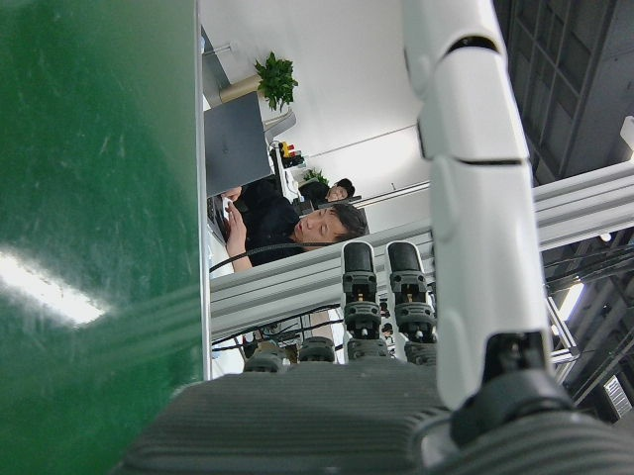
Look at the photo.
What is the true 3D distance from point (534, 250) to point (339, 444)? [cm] They're about 4.1 centimeters apart.
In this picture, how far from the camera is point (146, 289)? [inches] Estimated at 10.0 inches.
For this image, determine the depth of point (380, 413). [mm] Somewhere near 77 millimeters.
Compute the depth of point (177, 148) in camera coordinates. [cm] About 37.4 centimeters.
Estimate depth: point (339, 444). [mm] Around 71 millimeters.
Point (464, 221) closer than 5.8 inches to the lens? Yes
